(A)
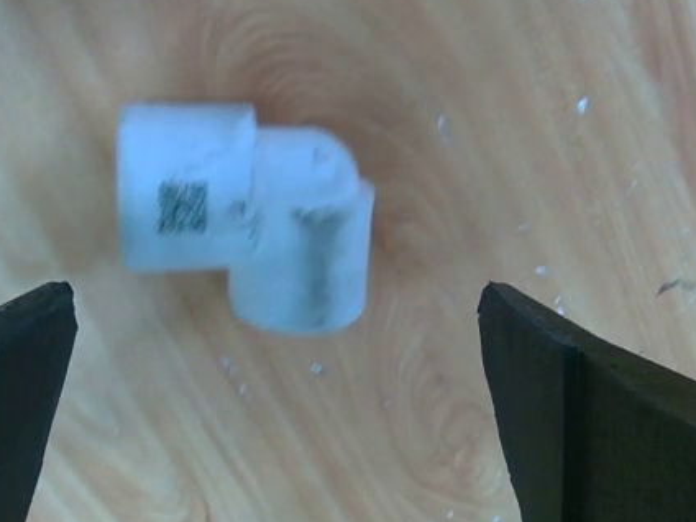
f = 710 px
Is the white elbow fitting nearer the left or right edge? Left.
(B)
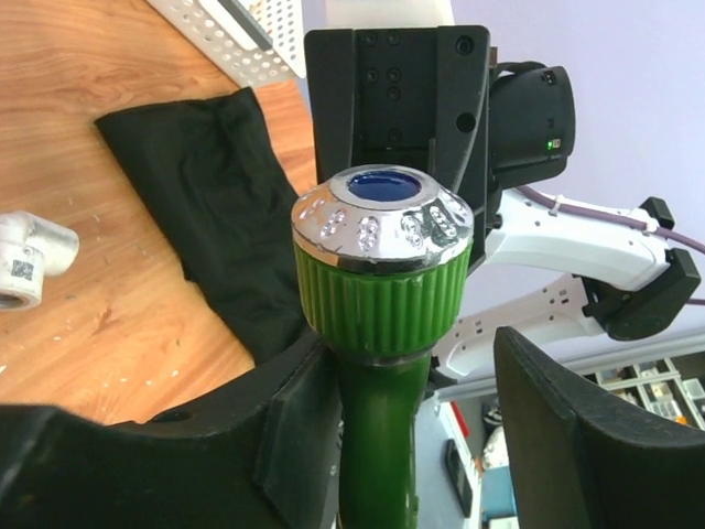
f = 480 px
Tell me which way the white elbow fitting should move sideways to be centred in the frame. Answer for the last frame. Right.
